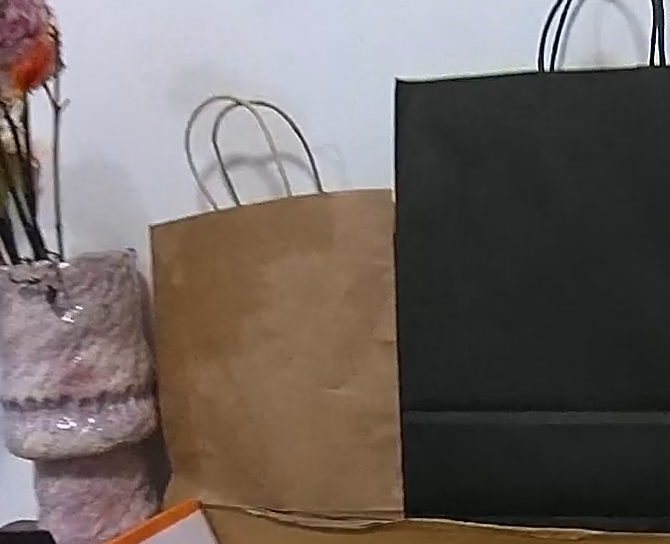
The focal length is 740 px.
Report the depth value at the surface at [488, 102]. The surface at [488, 102] sits 42.4 centimetres from the camera.
Tell me how far into the scene the surface at [182, 94] sits, measured from the camera. Along the camera's viewing axis, the surface at [182, 94] is 61.6 centimetres out.
how far is it the surface at [488, 102] to the surface at [182, 94] Measured point to point, the surface at [488, 102] and the surface at [182, 94] are 29.5 centimetres apart.
Looking at this photo, what's the depth of the surface at [200, 199]? In this image, the depth of the surface at [200, 199] is roughly 61.2 centimetres.
Depth to the surface at [130, 486], please. The camera sees the surface at [130, 486] at a depth of 56.1 centimetres.
For this photo, is the surface at [317, 507] or the surface at [319, 124] closer to the camera? Between the surface at [317, 507] and the surface at [319, 124], the one more in the foreground is the surface at [317, 507].
What's the distance to the surface at [595, 203] from the camera position? The depth of the surface at [595, 203] is 40.0 centimetres.
